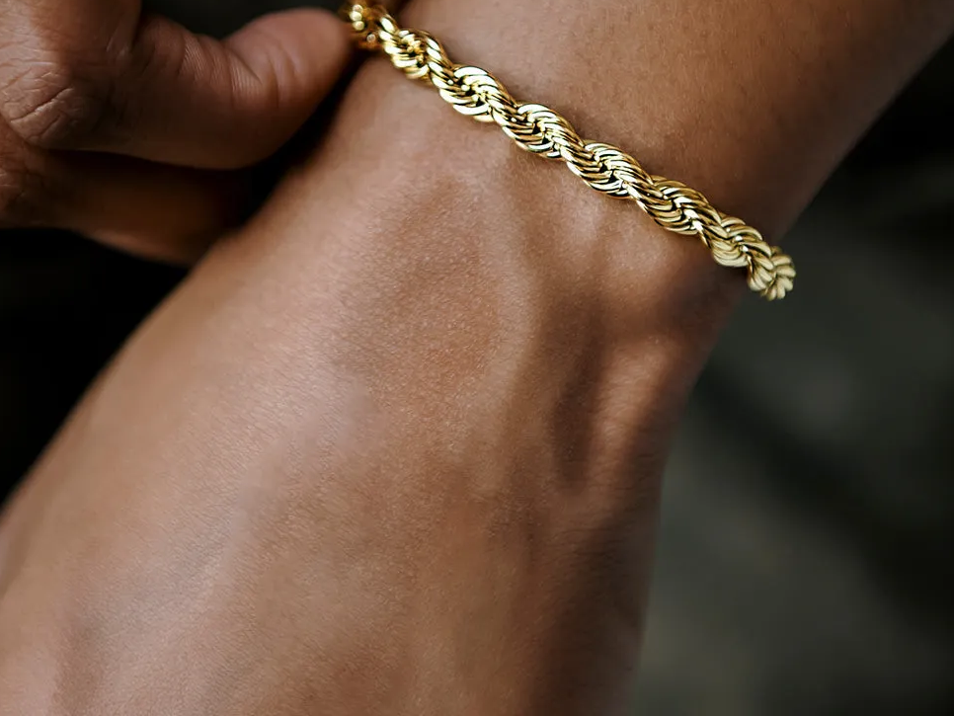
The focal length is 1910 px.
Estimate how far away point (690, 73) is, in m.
0.214
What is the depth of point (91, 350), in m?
0.264
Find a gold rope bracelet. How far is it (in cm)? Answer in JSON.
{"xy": [572, 147], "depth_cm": 21.1}
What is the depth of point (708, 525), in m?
0.268
